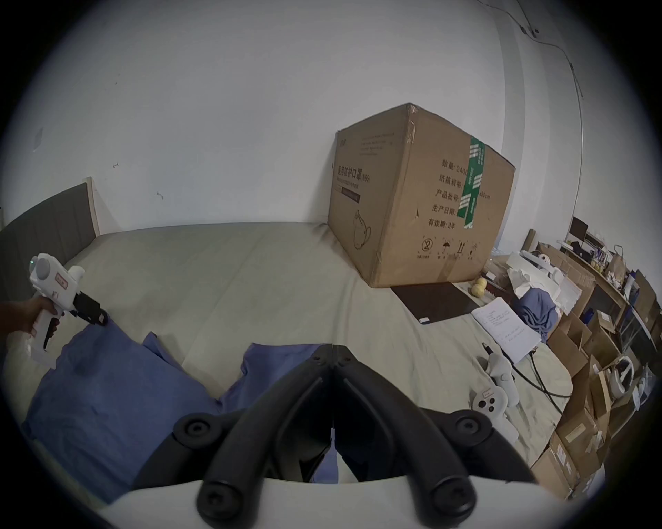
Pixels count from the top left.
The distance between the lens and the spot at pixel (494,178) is 46 cm.
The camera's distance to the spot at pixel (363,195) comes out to 59 cm.
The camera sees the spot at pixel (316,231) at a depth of 90 cm.
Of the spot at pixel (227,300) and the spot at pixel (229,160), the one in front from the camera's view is the spot at pixel (227,300).
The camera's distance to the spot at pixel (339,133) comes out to 81 cm.
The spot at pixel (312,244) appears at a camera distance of 76 cm.
